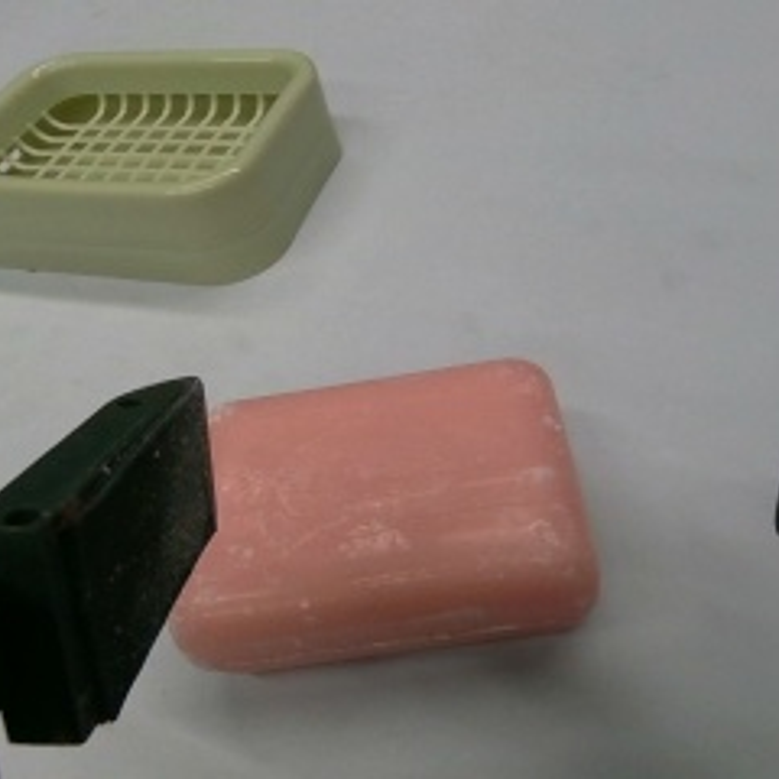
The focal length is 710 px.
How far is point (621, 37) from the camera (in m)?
0.284
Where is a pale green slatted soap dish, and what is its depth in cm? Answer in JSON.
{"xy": [121, 131], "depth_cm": 26.0}
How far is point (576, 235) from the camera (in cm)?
21.2
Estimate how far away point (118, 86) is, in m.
0.263
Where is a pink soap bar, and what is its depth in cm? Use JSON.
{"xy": [400, 543], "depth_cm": 12.4}
